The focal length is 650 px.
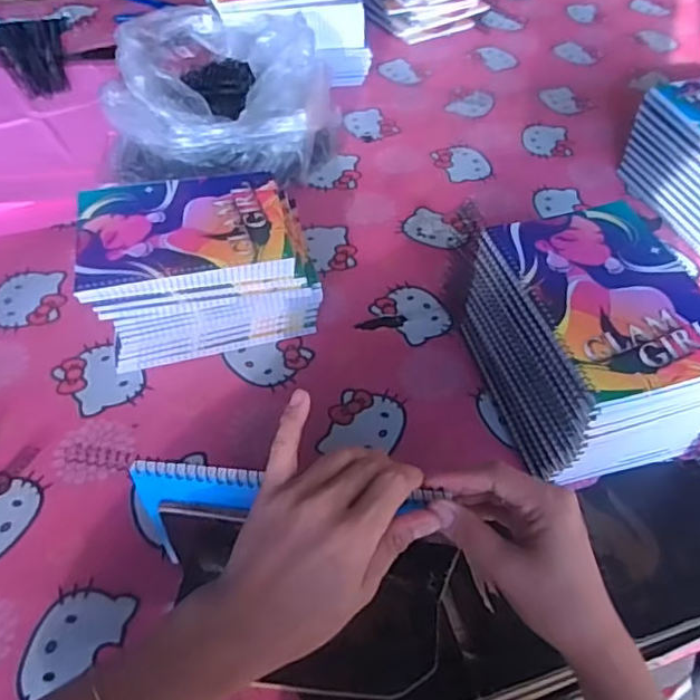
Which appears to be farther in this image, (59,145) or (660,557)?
(59,145)

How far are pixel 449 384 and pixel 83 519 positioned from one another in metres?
0.347

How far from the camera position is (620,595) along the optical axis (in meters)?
0.519

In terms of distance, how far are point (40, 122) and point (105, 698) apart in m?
0.820

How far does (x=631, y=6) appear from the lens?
1246mm

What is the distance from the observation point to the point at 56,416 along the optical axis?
0.618 meters

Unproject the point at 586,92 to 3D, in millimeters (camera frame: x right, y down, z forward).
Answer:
(391, -425, 1018)

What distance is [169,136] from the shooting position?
774 millimetres

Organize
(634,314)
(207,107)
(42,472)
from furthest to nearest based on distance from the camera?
(207,107), (42,472), (634,314)

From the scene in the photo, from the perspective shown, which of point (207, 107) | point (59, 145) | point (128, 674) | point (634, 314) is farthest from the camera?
point (59, 145)

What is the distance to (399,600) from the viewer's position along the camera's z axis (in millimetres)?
493

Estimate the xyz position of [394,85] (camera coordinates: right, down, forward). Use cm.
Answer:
(7.5, -42.5, 101.2)

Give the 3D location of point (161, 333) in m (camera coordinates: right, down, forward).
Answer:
(-0.180, -0.018, 0.637)

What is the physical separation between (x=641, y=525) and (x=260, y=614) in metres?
0.364

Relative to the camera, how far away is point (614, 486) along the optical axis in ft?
1.894

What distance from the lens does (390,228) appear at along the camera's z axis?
2.606 feet

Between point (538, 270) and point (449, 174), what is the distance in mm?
373

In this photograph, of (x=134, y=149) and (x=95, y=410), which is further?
(x=134, y=149)

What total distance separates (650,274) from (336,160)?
478 millimetres

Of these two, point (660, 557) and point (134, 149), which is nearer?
point (660, 557)

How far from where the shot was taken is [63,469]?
1.909 feet

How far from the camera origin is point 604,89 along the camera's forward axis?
1.017 metres

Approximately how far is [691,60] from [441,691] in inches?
43.48
